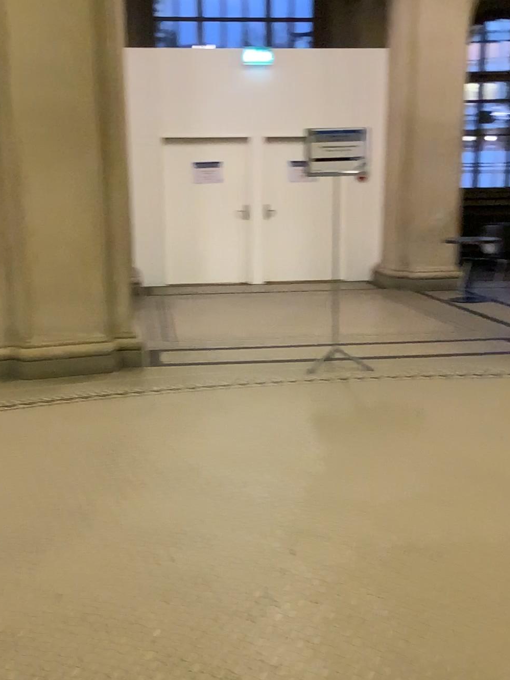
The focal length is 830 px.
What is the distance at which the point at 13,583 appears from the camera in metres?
2.84

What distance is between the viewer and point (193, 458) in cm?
418

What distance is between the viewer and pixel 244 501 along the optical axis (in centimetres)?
361

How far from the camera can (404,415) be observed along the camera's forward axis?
4.86m

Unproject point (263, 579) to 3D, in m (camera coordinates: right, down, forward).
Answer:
(0.03, 0.84, 2.89)

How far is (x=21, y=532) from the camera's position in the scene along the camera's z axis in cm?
327

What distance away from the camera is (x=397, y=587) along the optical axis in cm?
283

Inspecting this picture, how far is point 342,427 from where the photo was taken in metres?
4.64

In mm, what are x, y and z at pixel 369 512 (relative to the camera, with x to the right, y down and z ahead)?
(482, 729, 3468)

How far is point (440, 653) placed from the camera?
2.42 m

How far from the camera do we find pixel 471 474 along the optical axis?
393 centimetres

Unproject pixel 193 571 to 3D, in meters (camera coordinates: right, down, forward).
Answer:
(-0.22, 0.83, 2.94)
